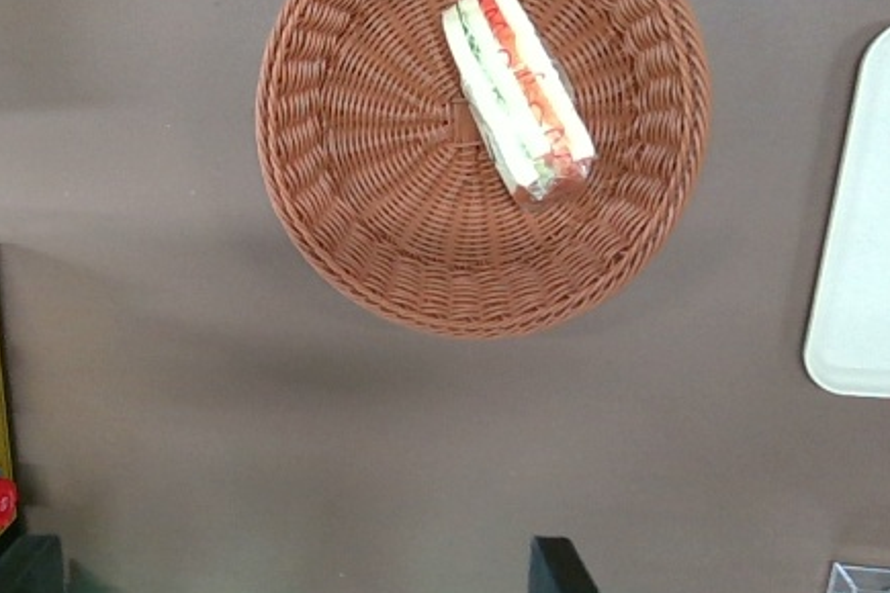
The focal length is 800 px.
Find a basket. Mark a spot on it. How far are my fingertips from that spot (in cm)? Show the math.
Where the fingertips would meet: at (302, 549), depth ~ 16.3 cm
Basket: at (389, 197), depth ~ 58.3 cm
Ahead = object depth - fingertip depth = 58.3 - 16.3 = 42.0 cm
Right of the fingertips ~ 3.3 cm
Down from the fingertips ~ -12.4 cm
Straight-line distance = sqrt(ahead**2 + right**2 + down**2) = sqrt(42.0**2 + 3.3**2 + (-12.4)**2) = 43.9 cm
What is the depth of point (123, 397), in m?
0.679
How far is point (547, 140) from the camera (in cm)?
45.2
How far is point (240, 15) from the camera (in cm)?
57.0
